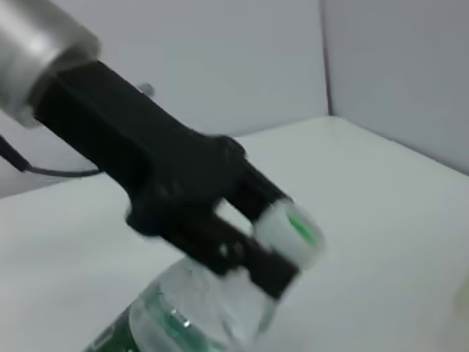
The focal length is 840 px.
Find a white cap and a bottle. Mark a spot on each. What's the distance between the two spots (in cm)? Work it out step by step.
White cap: pixel (284, 230), depth: about 41.5 cm
Bottle: pixel (192, 327), depth: about 40.3 cm
Offset across the image: about 6.4 cm
Depth offset = 41.5 - 40.3 = 1.2 cm
Total distance = sqrt(offset across the image^2 + depth offset^2) = sqrt(6.4^2 + 1.2^2) = 6.5 cm
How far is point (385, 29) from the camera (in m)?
0.830
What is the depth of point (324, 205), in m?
0.744
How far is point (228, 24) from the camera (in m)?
0.894
